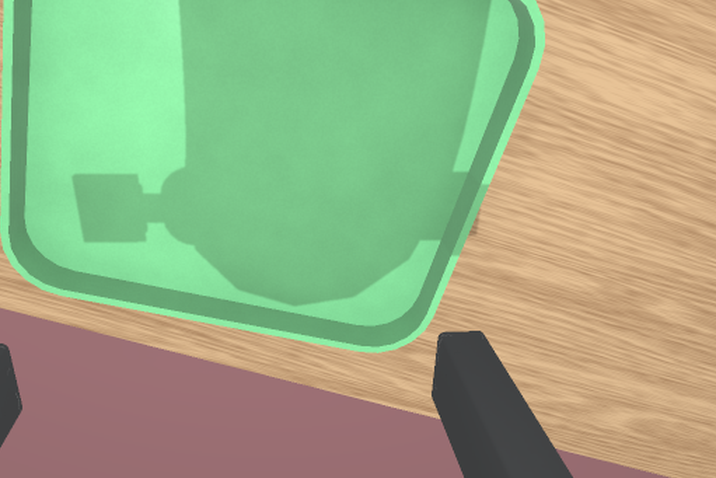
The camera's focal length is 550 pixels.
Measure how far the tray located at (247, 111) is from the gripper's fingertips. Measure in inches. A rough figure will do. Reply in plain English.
roughly 4 inches
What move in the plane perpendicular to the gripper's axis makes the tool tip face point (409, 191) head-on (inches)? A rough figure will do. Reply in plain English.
Adjust 2 inches to the right and 0 inches up.
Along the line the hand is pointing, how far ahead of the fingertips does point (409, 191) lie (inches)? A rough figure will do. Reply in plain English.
Roughly 3 inches ahead of the tips.
